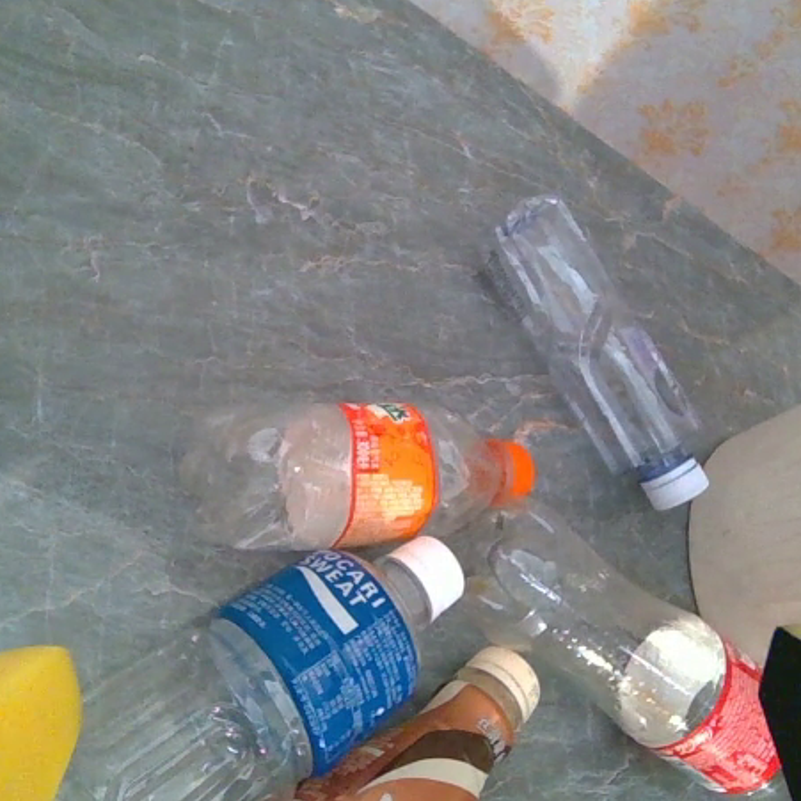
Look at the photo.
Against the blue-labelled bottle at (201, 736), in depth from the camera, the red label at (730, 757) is farther.
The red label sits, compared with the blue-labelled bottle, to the right in the photo.
